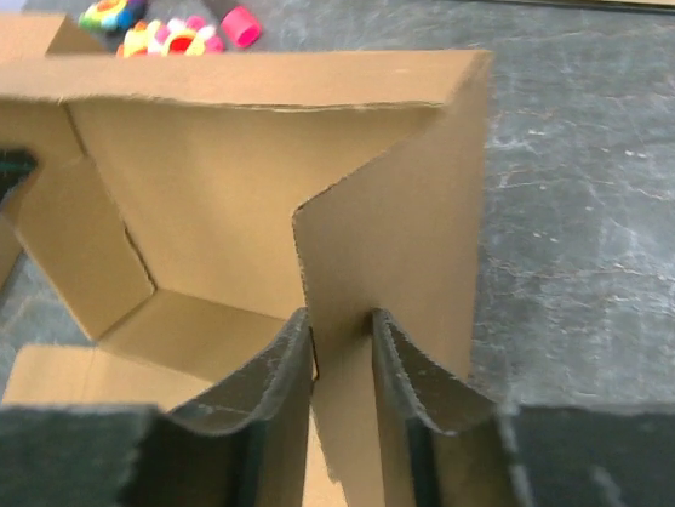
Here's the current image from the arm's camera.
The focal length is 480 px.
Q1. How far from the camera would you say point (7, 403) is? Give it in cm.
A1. around 37.1 cm

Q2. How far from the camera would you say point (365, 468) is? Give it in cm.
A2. around 17.2 cm

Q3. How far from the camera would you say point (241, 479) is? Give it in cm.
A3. around 5.2 cm

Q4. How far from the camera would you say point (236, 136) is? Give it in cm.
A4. around 24.5 cm

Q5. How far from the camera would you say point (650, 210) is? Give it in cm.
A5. around 27.4 cm

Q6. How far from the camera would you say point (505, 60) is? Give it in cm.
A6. around 34.2 cm

